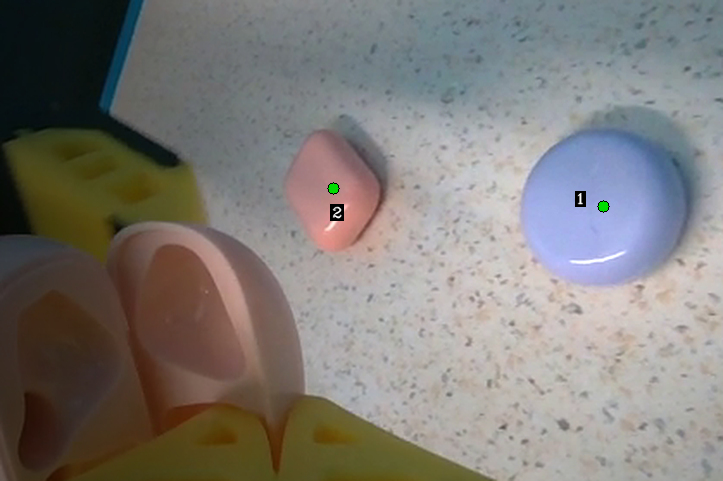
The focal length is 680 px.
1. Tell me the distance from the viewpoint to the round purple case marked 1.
197 millimeters.
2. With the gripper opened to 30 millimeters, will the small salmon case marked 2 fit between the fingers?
No.
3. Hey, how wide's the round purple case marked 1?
47 millimeters.
